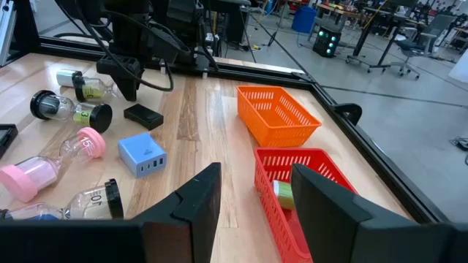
An arm moving in from the image's right side grabs the first object it reaches horizontally. Which is it, the pink timer or the blue block at [143, 156]?
A: the blue block B: the pink timer
Answer: A
Seen from the camera, in which direction would pushing the pink timer sideways first bring it nearer to the blue block at [143, 156]: left or right?
A: right B: left
Answer: A
